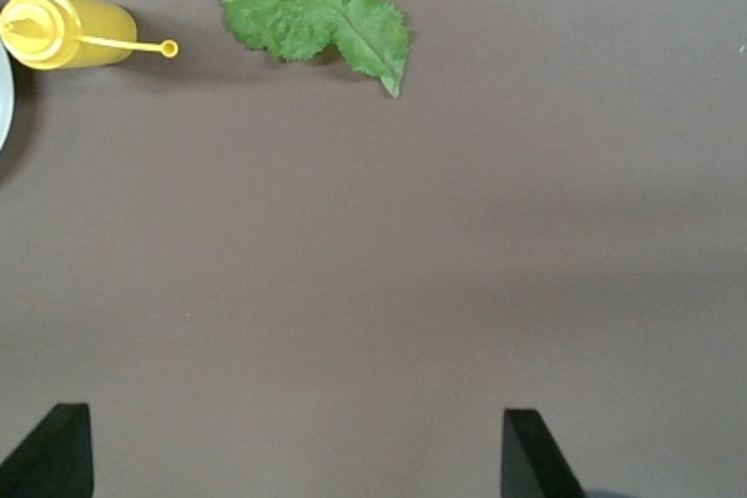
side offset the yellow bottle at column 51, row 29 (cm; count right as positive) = -15.9
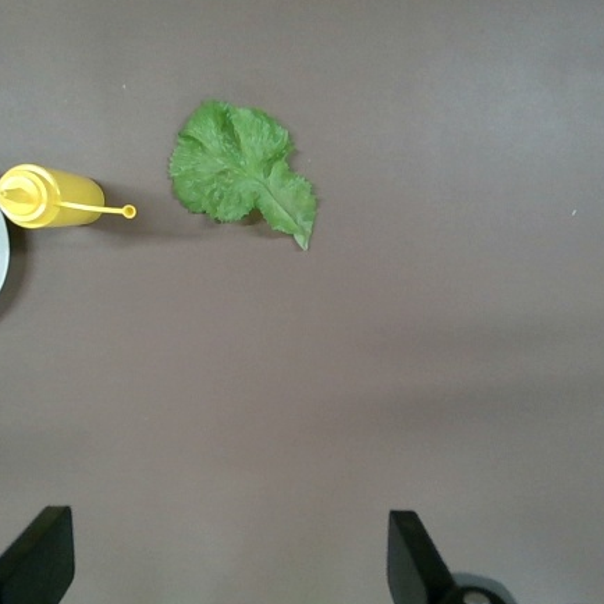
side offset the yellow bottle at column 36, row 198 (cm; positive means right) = -16.0
